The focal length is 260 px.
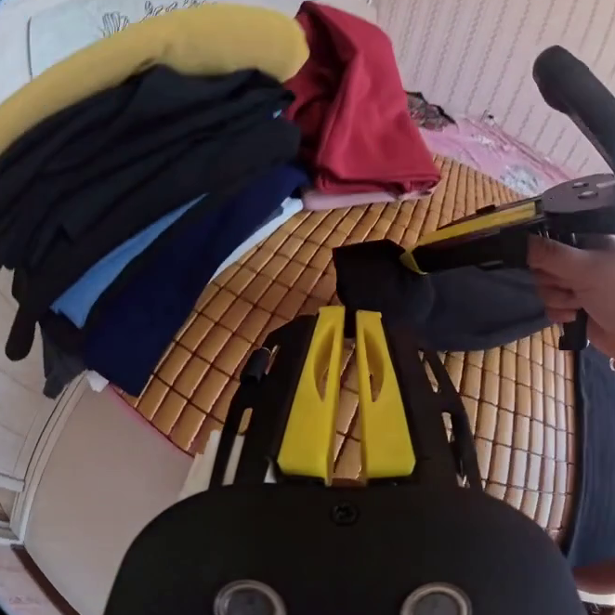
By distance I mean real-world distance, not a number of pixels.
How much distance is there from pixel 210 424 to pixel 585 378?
0.445 metres

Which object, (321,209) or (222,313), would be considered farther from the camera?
(321,209)

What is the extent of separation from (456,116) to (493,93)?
37.2 centimetres

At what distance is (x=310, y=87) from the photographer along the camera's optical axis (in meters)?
0.257

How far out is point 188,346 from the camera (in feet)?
0.763

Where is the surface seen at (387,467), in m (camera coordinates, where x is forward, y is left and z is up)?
(0.057, -0.019, -0.041)

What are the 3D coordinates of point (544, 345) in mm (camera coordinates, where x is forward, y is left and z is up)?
(244, -302, -51)

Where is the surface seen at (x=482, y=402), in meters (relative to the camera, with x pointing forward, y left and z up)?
(0.210, -0.169, -0.096)

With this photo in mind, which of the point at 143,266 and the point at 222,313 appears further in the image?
the point at 222,313

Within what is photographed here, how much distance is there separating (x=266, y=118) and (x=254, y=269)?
0.504 feet

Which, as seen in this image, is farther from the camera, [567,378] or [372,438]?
[567,378]

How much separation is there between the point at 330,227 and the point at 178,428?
28.1 centimetres

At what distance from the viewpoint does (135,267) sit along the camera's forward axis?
0.177m

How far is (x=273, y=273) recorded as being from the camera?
28.5cm

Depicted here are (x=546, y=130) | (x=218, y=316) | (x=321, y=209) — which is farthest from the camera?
(x=546, y=130)

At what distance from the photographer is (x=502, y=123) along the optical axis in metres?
1.021

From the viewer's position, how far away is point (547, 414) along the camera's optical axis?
197mm

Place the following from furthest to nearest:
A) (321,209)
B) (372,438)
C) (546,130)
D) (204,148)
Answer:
1. (546,130)
2. (321,209)
3. (204,148)
4. (372,438)

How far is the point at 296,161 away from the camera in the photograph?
0.842 ft

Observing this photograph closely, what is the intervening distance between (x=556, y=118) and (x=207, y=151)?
1.870 m

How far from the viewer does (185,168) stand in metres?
0.165

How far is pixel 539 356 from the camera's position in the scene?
236 mm

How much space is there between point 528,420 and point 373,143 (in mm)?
379
